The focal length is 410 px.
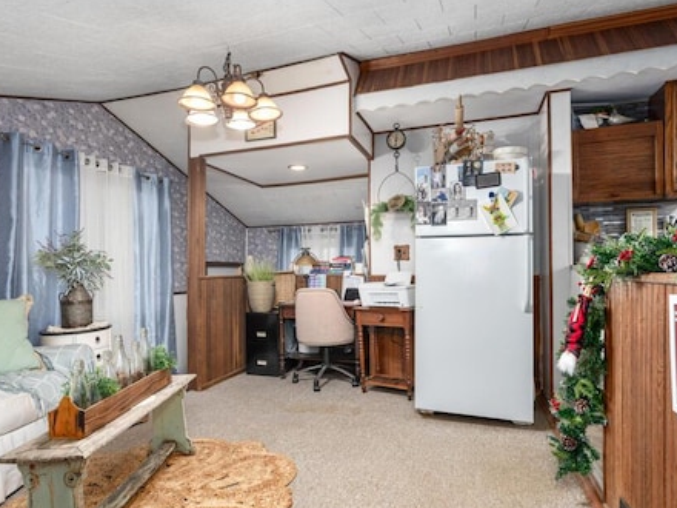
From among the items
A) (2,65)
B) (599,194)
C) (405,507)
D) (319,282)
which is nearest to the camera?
(405,507)

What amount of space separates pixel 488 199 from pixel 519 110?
3.69 feet

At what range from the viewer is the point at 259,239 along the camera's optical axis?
5694 mm

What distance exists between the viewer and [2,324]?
232cm

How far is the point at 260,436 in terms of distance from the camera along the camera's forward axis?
253 centimetres

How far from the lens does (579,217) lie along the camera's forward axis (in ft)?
10.4

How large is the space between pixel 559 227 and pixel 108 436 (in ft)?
9.83

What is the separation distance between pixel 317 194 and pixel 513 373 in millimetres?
2993

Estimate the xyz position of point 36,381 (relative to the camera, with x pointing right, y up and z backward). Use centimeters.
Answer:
(-164, -69, -213)

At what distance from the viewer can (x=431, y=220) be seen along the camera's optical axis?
9.54ft

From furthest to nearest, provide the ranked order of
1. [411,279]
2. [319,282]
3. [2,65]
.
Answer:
[319,282]
[411,279]
[2,65]

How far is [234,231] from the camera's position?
545 cm

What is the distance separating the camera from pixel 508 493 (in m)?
1.87

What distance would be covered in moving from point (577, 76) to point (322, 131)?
1.75 m

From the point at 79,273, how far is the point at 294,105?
209cm

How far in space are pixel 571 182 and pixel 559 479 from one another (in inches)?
78.5

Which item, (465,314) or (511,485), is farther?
(465,314)

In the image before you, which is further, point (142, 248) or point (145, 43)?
point (142, 248)

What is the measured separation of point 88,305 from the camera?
10.00 ft

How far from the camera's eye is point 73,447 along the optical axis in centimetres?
128

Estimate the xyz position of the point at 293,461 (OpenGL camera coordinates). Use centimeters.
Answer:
(-25, -114, -218)

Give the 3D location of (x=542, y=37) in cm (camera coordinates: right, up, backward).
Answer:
(137, 144, -295)

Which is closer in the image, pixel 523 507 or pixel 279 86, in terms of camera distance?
pixel 523 507
